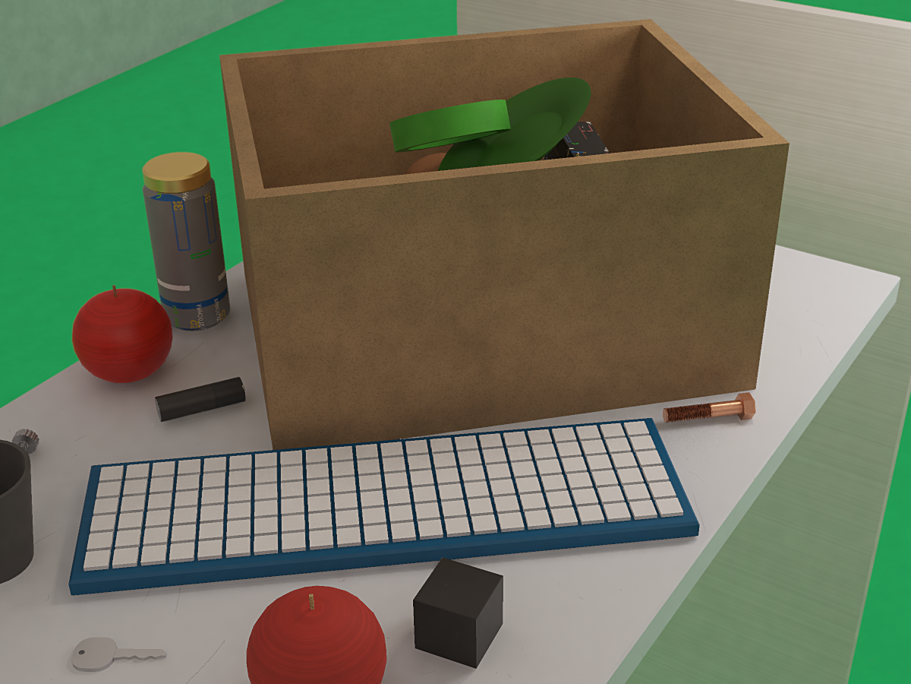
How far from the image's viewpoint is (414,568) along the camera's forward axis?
0.87 meters

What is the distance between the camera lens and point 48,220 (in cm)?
341.4

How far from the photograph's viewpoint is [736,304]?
1.00m

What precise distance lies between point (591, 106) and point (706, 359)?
0.31 m

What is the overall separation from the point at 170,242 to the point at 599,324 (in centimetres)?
37.9

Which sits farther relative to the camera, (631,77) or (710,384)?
(631,77)

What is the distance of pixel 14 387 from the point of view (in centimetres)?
273.1

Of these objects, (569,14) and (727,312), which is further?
(569,14)

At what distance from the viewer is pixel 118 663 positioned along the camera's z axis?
0.80 m

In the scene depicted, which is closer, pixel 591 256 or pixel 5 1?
pixel 591 256

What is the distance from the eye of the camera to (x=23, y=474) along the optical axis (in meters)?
0.84

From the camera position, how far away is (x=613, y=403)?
1028mm

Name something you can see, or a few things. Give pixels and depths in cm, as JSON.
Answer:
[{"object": "key", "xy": [106, 654], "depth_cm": 80.4}, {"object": "bolt", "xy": [713, 410], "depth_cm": 100.6}]

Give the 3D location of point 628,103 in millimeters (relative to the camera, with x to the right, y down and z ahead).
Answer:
(165, -227, 1209)

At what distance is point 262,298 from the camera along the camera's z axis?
908 mm

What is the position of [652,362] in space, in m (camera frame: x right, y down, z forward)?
(0.158, 0.016, 1.014)

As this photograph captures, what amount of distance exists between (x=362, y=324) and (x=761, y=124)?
0.34 m

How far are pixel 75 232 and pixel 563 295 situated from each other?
263.3 cm
